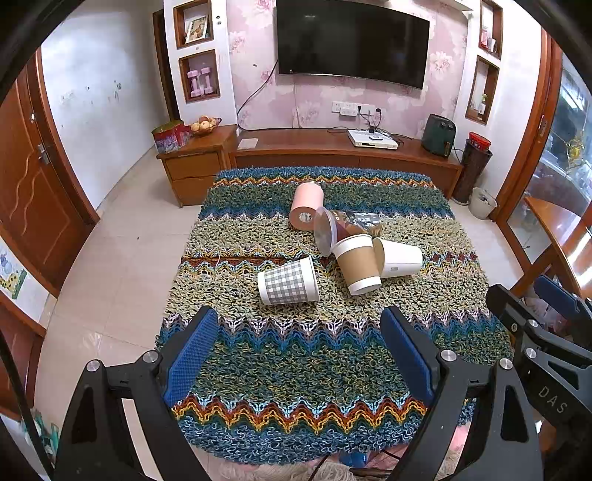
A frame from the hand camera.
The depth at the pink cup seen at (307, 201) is forty-three centimetres.
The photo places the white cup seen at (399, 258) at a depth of thirty-four centimetres.
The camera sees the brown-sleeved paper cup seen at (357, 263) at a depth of thirty-four centimetres.
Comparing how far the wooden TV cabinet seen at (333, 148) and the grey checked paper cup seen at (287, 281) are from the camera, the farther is the wooden TV cabinet.
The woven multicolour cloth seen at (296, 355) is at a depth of thirty-one centimetres.
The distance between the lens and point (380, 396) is twenty-six centimetres.
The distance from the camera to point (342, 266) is thirty-six centimetres.
